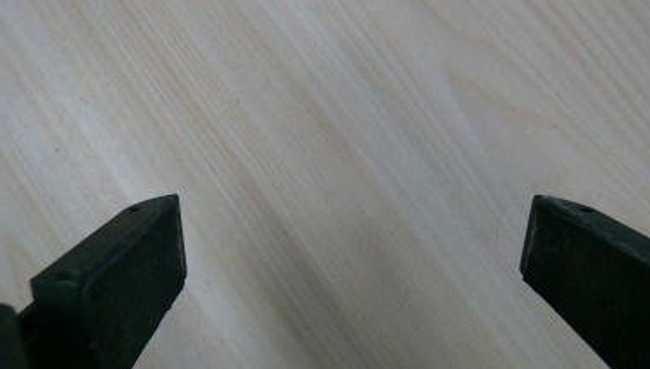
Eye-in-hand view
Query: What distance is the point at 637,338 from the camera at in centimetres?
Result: 6.4
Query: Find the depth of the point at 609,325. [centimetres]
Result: 7.0
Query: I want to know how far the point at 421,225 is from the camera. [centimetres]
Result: 14.6
